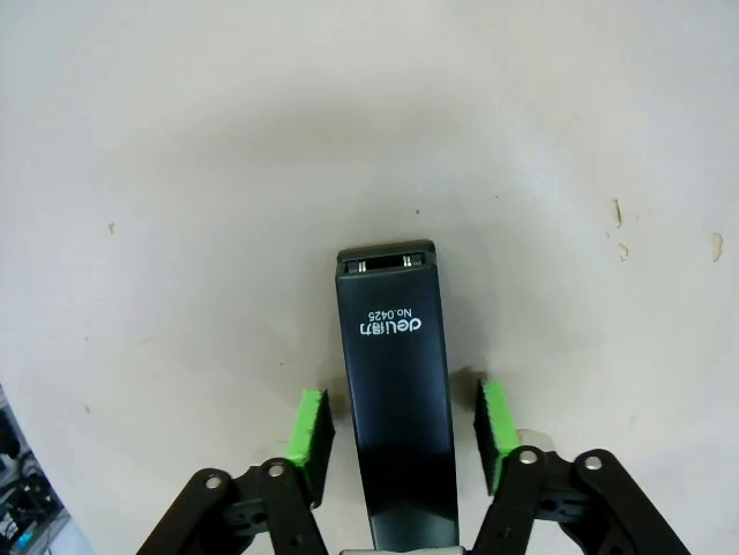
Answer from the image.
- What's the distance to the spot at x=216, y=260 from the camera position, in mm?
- That's 147 mm.
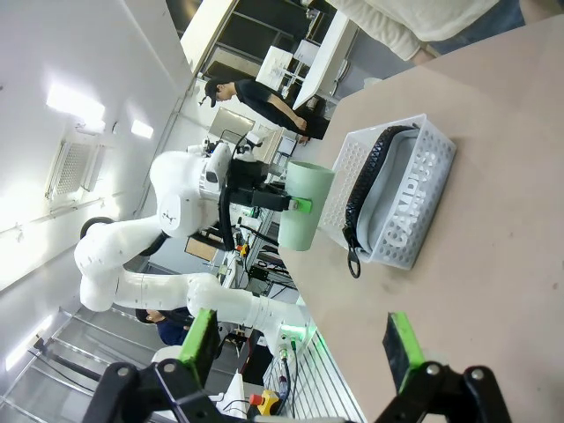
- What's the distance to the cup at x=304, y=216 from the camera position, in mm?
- That's 567 mm.
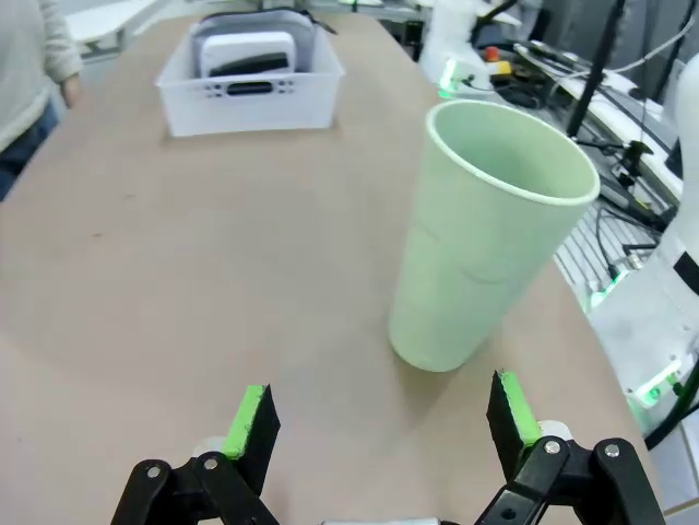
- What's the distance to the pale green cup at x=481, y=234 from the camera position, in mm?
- That's 158 mm.
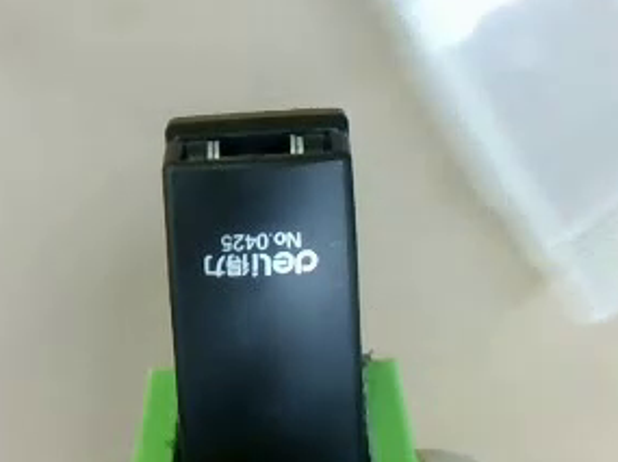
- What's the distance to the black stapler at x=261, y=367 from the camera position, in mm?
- That's 122 mm.
